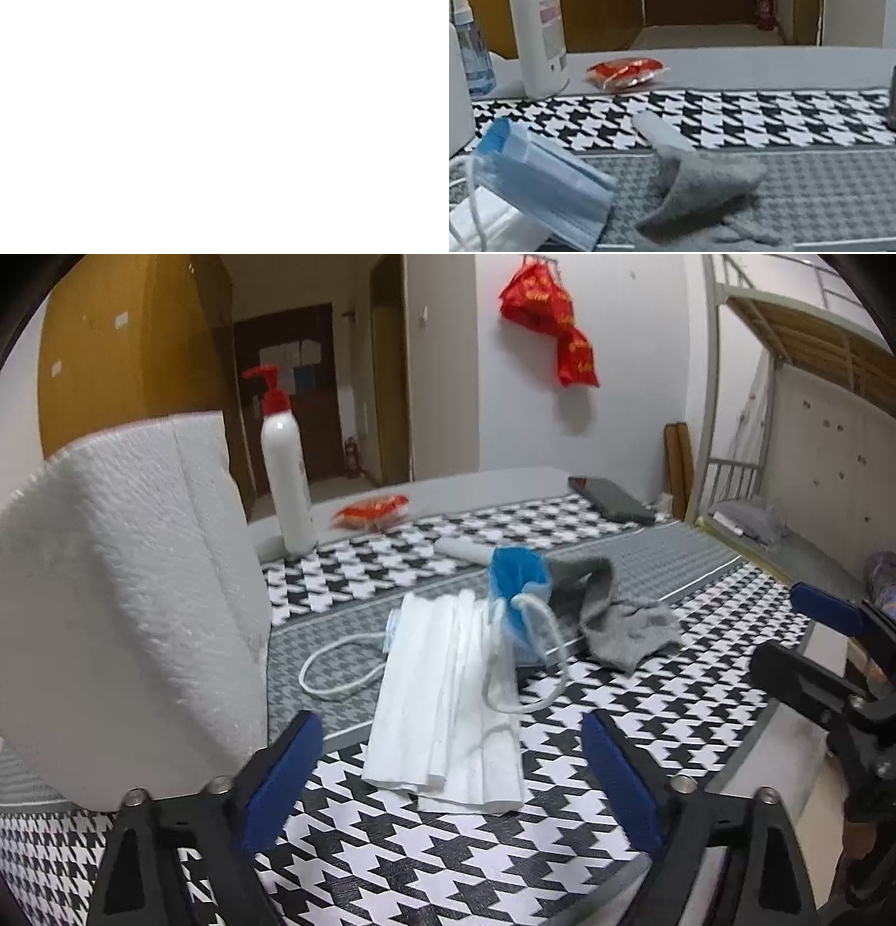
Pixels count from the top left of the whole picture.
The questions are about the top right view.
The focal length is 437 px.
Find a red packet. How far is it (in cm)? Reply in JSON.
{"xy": [627, 72], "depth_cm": 44.9}
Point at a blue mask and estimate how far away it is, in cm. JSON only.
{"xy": [542, 186], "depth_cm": 21.1}
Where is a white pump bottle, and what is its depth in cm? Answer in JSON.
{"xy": [539, 22], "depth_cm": 41.7}
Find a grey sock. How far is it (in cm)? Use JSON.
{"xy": [712, 229], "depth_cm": 23.9}
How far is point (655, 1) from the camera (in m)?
3.90
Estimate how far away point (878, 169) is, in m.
0.30
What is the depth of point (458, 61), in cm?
34.1
